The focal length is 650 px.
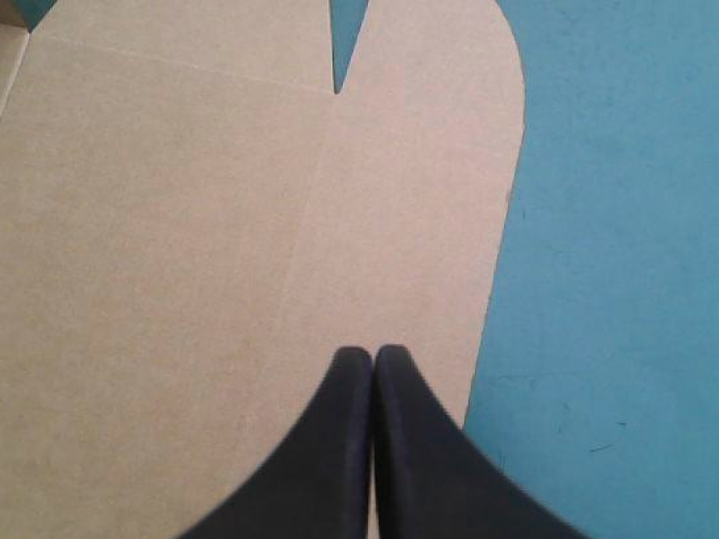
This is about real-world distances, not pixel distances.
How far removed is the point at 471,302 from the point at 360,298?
0.180 ft

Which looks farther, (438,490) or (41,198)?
(41,198)

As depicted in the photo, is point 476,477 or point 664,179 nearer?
point 476,477

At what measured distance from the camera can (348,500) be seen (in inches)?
2.93

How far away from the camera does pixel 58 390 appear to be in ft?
1.083

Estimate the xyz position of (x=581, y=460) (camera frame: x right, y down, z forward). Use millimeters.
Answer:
(102, 87, 308)

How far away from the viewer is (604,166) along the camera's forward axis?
0.330 meters

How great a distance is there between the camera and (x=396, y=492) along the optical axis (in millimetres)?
79

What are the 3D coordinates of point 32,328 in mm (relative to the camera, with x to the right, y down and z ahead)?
(-166, 30, 336)

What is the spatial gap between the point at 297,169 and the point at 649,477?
0.732 feet

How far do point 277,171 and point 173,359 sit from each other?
10.8 centimetres

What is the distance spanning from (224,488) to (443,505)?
0.874ft

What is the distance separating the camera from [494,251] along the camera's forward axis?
1.070 ft

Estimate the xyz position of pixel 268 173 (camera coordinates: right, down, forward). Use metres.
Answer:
(-0.048, -0.051, 0.342)

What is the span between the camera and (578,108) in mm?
336

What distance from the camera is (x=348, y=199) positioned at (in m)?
0.336

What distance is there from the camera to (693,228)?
1.056 ft

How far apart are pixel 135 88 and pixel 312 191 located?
0.116 m

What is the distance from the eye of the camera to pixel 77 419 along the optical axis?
12.87 inches

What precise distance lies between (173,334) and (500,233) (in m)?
0.172
